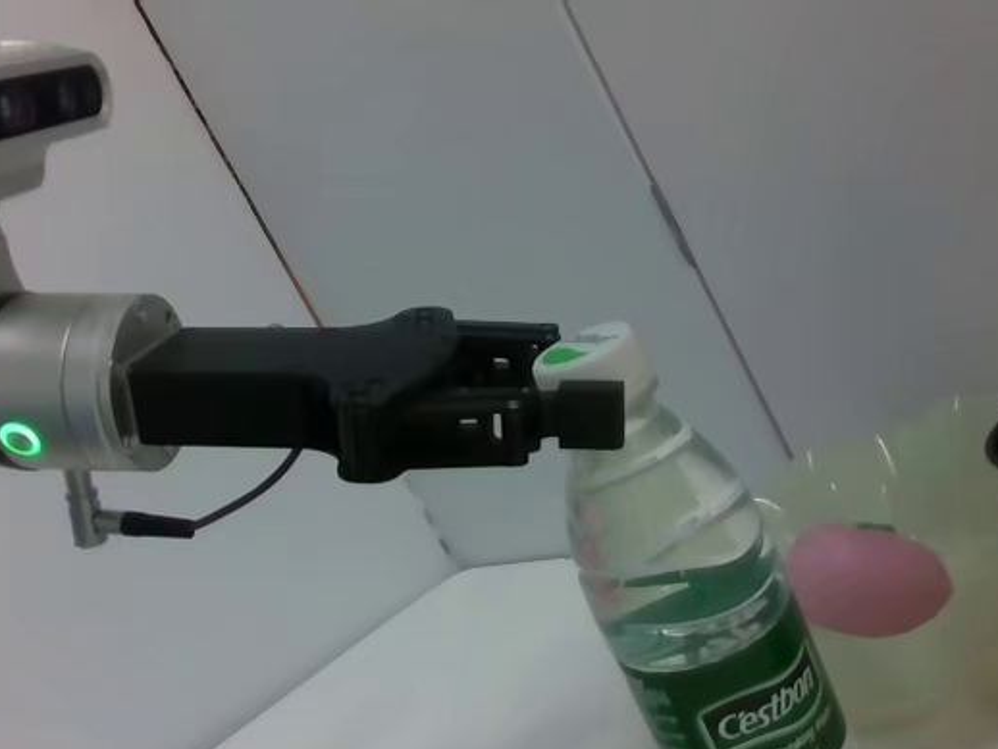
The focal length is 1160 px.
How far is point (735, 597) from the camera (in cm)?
35.7
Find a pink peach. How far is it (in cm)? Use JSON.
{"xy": [871, 582], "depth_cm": 46.1}
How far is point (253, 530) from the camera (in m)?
0.914
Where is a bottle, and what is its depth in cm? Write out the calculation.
Position in the image: (721, 676)
Edges: (605, 639), (782, 557)
Size in pixels = sqrt((782 - 605)^2 + (639 - 557)^2) = 195 px
Physical size ≈ 6.2 cm
Distance = focal length * physical size / size in pixels = 1160 * 6.2 / 195 = 36.9 cm
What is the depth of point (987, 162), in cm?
48.1
